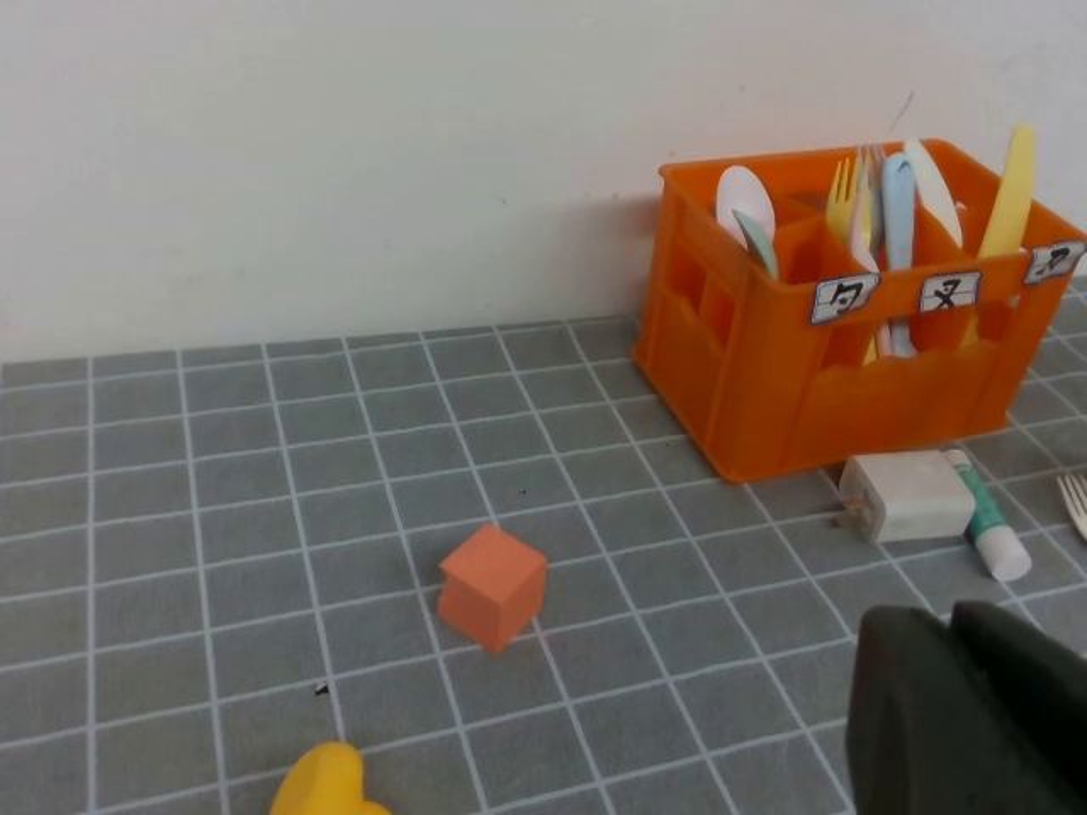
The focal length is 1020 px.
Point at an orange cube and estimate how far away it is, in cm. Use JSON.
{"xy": [495, 586], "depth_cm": 46.7}
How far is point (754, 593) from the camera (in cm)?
52.8
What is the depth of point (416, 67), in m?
0.575
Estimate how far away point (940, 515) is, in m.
0.556
